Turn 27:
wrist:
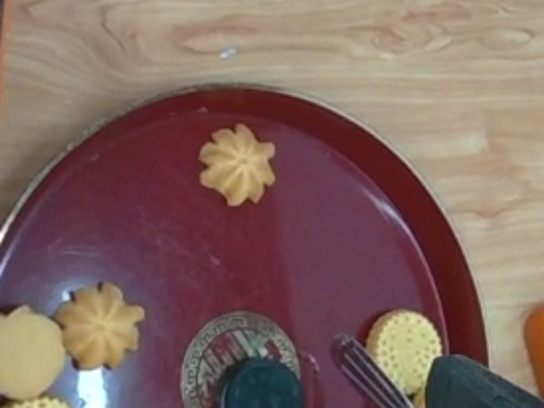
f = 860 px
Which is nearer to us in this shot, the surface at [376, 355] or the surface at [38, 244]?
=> the surface at [38, 244]
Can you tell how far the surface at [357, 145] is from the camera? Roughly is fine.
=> around 487 mm
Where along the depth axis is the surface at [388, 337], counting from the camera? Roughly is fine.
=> around 484 mm
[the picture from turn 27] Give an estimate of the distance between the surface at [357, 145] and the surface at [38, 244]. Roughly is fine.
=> around 188 mm
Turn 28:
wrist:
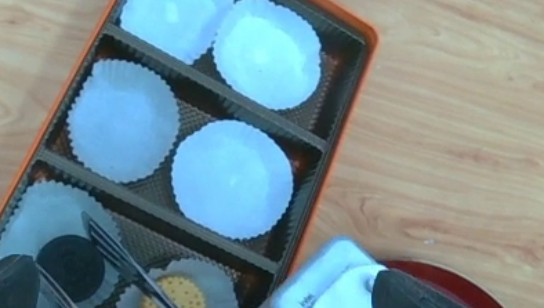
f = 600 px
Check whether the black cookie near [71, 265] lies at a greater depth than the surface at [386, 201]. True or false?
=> false
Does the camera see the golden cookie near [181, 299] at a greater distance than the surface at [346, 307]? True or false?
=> true
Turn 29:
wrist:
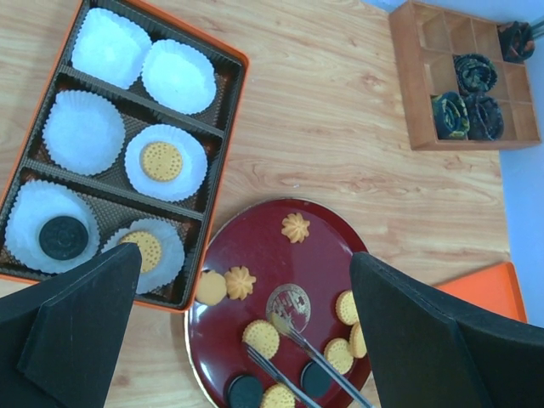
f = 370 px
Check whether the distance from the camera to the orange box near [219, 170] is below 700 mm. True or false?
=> true
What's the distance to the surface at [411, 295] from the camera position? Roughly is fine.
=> around 96 mm
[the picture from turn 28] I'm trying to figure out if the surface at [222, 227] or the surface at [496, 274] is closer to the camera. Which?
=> the surface at [222, 227]
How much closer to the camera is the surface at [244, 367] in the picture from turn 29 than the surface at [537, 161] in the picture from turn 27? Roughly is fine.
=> 130 mm
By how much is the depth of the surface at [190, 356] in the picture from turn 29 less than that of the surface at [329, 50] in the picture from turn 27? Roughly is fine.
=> 104 mm
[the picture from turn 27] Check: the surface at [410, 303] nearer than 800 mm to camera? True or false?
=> true
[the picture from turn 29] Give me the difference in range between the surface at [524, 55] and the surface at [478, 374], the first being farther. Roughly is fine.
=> around 734 mm
